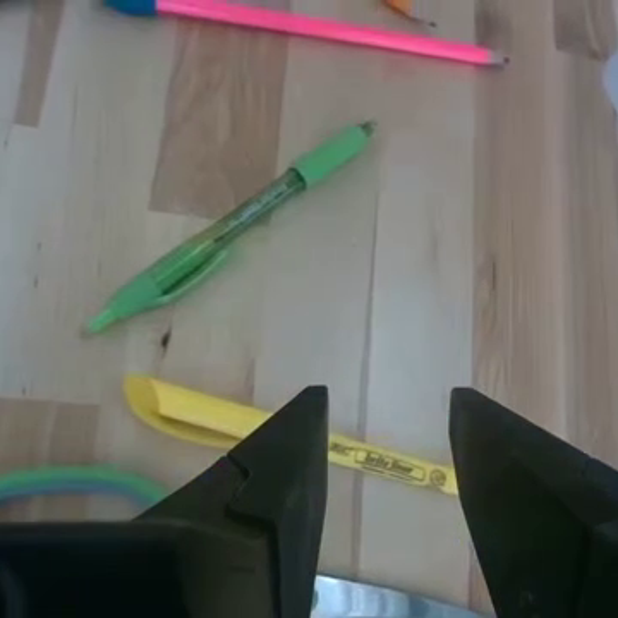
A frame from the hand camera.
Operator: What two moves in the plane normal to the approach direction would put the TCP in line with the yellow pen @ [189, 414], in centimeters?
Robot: 6.1 cm left, 4.3 cm down
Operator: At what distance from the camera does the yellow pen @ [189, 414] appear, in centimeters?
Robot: 19.0 cm
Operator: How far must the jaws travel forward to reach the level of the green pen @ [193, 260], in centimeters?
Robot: 10.2 cm
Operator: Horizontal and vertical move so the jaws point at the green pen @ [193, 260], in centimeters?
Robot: 6.3 cm left, 0.2 cm up
